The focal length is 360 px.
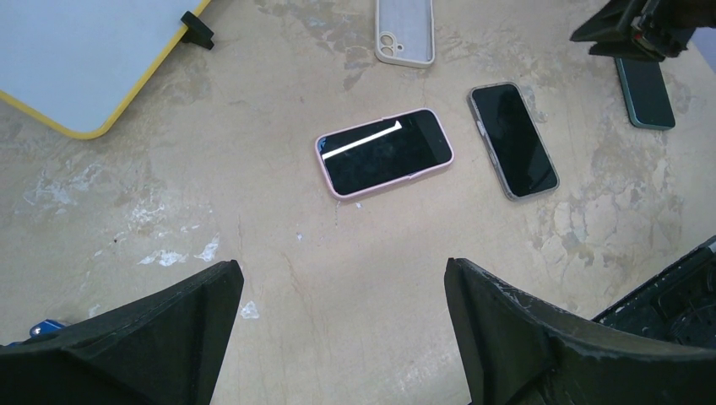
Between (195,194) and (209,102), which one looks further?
(209,102)

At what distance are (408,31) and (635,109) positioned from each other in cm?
33.5

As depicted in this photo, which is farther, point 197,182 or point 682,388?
point 197,182

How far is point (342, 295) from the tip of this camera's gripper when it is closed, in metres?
0.224

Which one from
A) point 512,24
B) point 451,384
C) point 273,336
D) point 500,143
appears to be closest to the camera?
point 273,336

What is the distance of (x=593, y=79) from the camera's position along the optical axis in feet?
1.671

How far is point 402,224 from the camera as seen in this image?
39.5cm

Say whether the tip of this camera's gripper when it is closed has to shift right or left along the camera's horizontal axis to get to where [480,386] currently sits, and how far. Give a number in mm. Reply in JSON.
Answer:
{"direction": "right", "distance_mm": 44}

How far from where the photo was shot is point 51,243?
32.3 centimetres

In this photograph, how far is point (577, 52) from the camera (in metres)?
0.516

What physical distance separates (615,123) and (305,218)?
1.460ft

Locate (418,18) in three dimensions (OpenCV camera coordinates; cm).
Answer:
(7.1, -24.4, 46.9)

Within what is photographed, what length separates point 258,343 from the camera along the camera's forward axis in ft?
1.103

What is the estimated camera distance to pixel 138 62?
355mm

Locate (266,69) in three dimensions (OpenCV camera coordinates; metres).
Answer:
(-0.110, -0.155, 0.409)

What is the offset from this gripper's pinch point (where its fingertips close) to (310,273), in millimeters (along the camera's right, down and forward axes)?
(-45, 43, 214)

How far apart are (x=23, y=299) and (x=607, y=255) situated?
1.984ft

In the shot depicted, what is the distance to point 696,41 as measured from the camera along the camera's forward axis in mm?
575

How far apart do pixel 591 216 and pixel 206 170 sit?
454 mm

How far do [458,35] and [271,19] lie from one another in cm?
24.1

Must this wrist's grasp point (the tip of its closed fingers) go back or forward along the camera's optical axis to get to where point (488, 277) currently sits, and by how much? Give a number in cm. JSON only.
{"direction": "back", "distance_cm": 3.2}

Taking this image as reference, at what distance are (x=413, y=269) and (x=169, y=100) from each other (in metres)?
0.312

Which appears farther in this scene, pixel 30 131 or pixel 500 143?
pixel 500 143

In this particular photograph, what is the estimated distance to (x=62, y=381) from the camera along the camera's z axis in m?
0.060

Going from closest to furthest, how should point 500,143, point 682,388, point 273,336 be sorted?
point 682,388 → point 273,336 → point 500,143

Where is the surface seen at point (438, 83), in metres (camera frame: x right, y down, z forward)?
(0.094, -0.154, 0.453)

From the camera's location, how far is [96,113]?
0.336 meters
